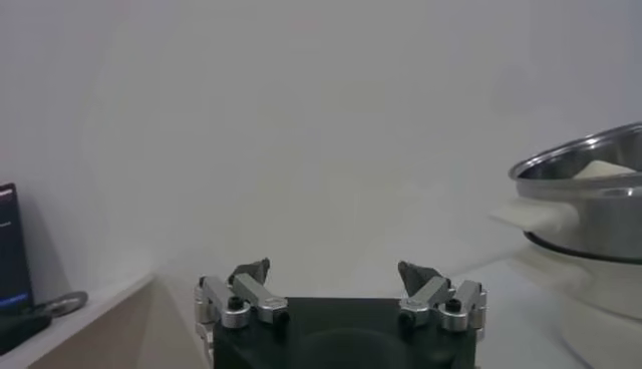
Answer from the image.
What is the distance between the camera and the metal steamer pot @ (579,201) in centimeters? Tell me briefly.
Close to 28.8 cm.

